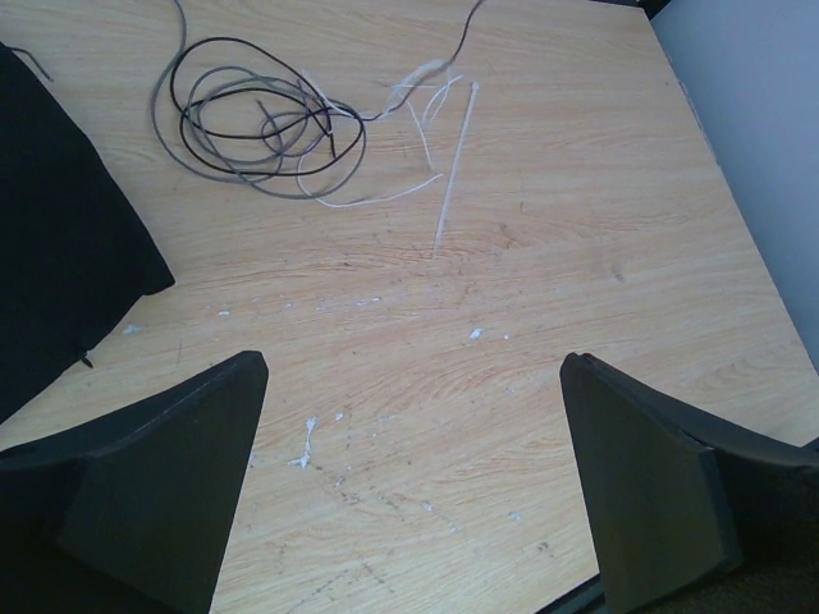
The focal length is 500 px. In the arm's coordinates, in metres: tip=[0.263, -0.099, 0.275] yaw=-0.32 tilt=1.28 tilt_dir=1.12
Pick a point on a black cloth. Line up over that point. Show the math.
Black cloth: at (81, 256)
Spot straight below the gripper: (264, 452)
Offset right in the picture ~ -0.141 m
Offset up in the picture ~ 0.122 m
Picture right, in the arm's axes = (cos(yaw), sin(yaw)) = (cos(-0.32), sin(-0.32)) = (0.949, -0.315)
Picture up, in the arm's axes = (-sin(yaw), cos(yaw)) = (0.315, 0.949)
Move = offset right * picture right + offset up * picture up = -0.141 * (0.949, -0.315) + 0.122 * (0.315, 0.949) = (-0.095, 0.160) m
New position = tip + move = (0.263, -0.099) + (-0.095, 0.160) = (0.168, 0.061) m
Distance to move = sqrt((-0.095)**2 + 0.160**2) = 0.186 m
Lined up before the move (within 0.02 m)? 0.186 >= 0.02, so no
